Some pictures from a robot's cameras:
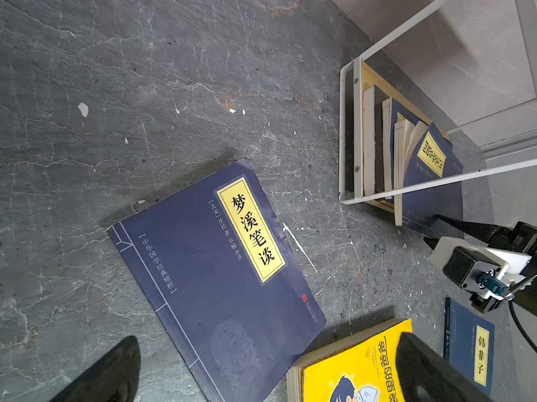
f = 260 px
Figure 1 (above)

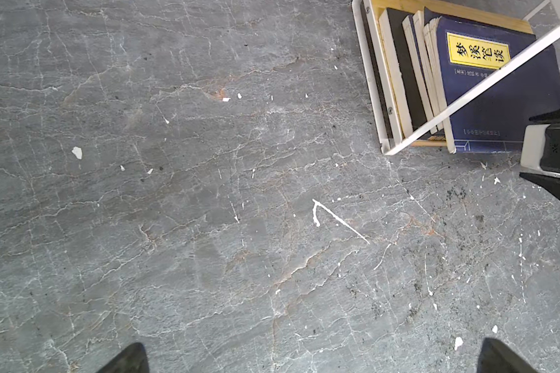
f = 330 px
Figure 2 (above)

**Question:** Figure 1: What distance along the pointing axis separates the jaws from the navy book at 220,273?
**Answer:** around 12 centimeters

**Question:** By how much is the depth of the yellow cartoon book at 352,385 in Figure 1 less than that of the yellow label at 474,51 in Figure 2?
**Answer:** 7 centimeters

